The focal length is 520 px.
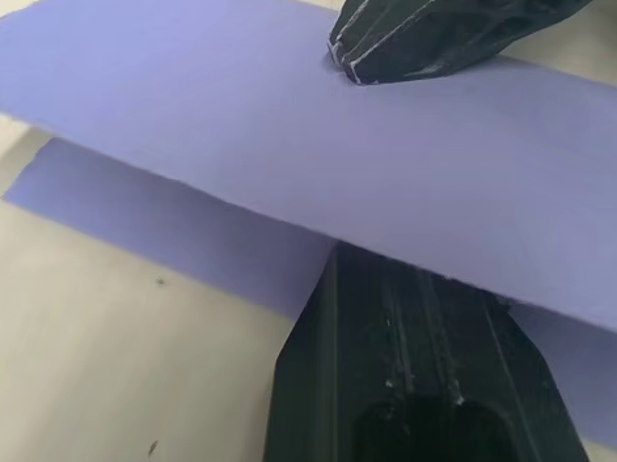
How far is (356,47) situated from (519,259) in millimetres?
45

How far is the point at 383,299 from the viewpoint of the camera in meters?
0.064

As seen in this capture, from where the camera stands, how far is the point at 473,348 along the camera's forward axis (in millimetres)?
61

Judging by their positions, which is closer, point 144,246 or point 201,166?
point 201,166

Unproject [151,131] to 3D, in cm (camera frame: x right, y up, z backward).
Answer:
(-2.4, 1.6, -8.2)

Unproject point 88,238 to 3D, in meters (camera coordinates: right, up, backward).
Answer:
(-0.044, -0.001, -0.108)

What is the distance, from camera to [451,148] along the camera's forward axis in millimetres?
80

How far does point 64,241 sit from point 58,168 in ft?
0.065

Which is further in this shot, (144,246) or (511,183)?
(144,246)

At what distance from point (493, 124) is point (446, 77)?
1.5 centimetres

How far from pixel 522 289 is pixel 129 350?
2.67 inches

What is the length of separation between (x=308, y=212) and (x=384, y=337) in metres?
0.019

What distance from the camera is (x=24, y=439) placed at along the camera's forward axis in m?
0.088

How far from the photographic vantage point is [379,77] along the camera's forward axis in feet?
0.296

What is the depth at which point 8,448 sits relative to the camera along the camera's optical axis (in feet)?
0.287

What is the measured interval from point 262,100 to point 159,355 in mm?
48

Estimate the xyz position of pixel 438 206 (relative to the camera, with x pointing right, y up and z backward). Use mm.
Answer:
(18, 3, -70)

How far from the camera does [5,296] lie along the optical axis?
10.3 centimetres

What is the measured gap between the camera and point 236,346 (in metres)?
0.093

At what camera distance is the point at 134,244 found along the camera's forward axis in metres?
0.111
